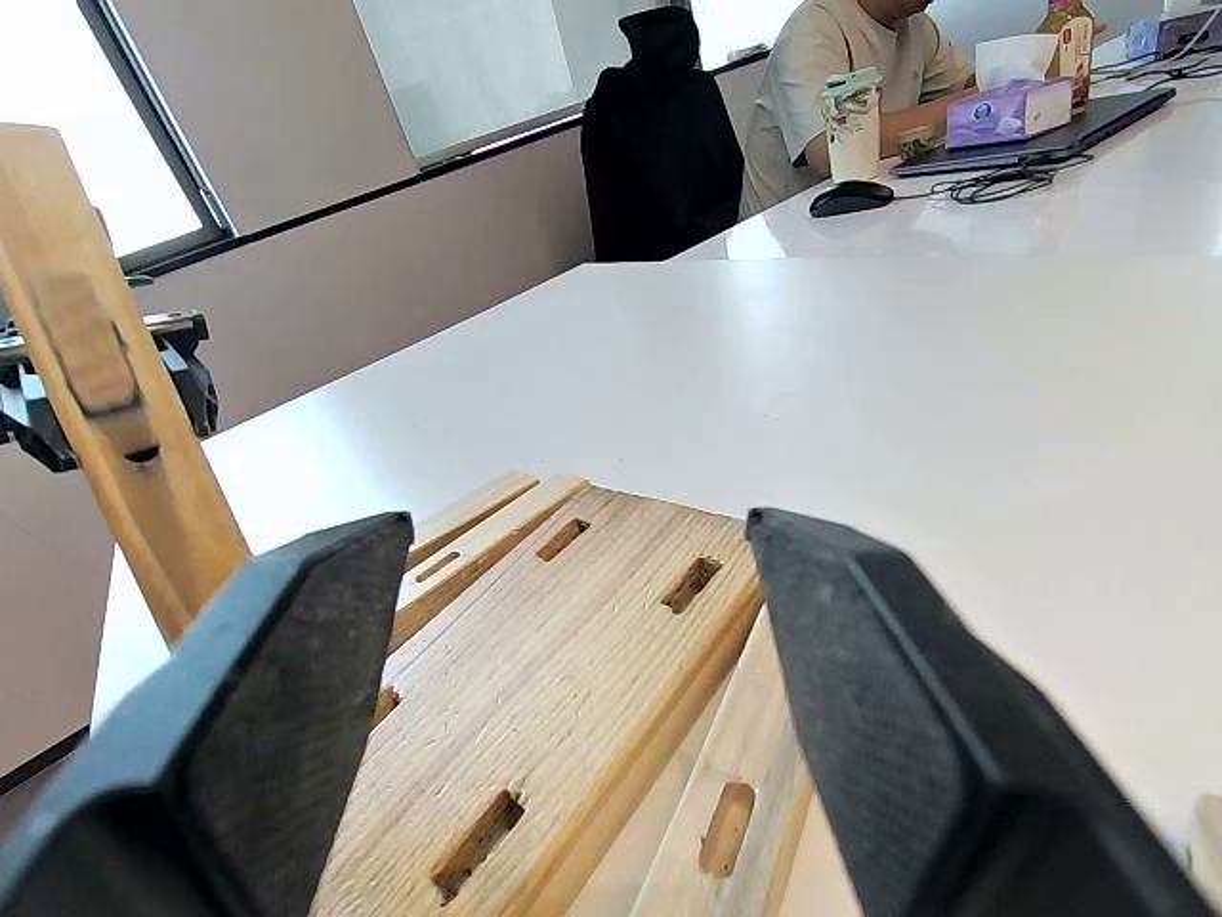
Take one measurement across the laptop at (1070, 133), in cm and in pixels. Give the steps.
True size ≈ 33.1 cm
Opposite edges: (944, 173), (1166, 103)
Size in the image = √((1166 − 944)² + (173 − 103)²) = 233 px
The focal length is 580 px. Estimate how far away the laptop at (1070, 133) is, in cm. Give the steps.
Distance = focal length × true size / size in the image = 580 × 33.1 / 233 = 82.4 cm
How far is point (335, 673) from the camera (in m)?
0.076
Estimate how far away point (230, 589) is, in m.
0.069
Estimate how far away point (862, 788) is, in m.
0.068
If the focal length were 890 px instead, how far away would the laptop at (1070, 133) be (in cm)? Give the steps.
Distance = focal length × true size / size in the image = 890 × 33.1 / 233 = 126.4 cm
